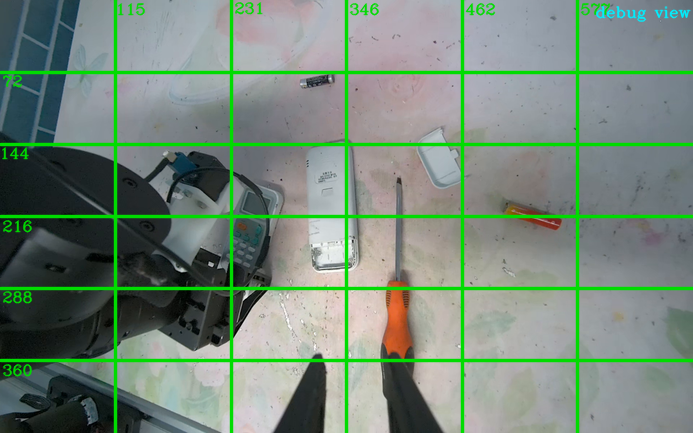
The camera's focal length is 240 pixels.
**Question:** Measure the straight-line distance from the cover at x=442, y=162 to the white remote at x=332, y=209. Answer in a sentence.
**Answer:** Taking depth into account, the cover at x=442, y=162 and the white remote at x=332, y=209 are 12.3 cm apart.

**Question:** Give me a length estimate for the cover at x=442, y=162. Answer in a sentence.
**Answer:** In the real world, the longest dimension of the cover at x=442, y=162 is about 5.8 cm.

